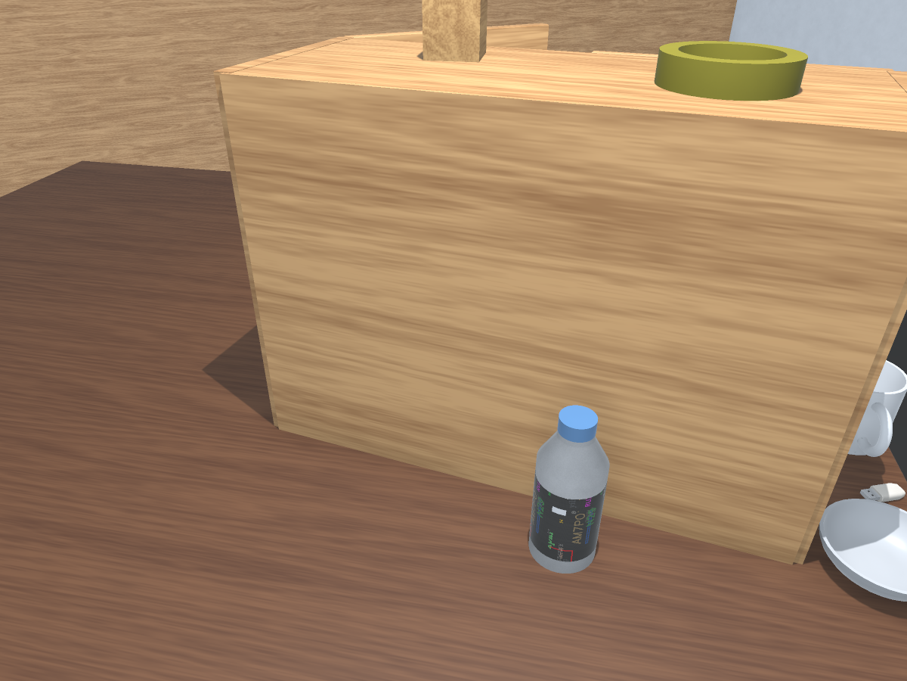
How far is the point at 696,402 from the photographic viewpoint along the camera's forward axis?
0.54 meters

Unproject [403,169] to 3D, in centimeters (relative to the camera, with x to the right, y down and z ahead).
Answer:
(-3.9, -13.3, 52.6)

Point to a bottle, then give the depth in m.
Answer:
(568, 493), 0.525 m

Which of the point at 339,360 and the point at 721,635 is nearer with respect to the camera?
the point at 721,635

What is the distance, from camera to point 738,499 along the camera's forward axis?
56.8 cm

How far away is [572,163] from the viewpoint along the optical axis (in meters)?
0.48

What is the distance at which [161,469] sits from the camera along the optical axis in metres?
0.68

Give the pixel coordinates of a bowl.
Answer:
(868, 545)

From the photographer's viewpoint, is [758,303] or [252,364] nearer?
[758,303]

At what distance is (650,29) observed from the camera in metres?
3.51

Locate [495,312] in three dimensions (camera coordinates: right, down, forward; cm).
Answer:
(3.5, -2.4, 56.1)

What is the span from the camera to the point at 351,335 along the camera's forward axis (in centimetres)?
63.0

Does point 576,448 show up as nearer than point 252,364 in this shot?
Yes

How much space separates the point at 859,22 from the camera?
10.117 ft

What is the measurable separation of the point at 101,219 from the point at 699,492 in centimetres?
114.5

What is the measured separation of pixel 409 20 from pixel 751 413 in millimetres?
2888

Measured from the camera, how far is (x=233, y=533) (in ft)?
2.00

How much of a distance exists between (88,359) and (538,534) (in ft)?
2.03

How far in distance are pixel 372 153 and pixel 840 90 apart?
35.2cm
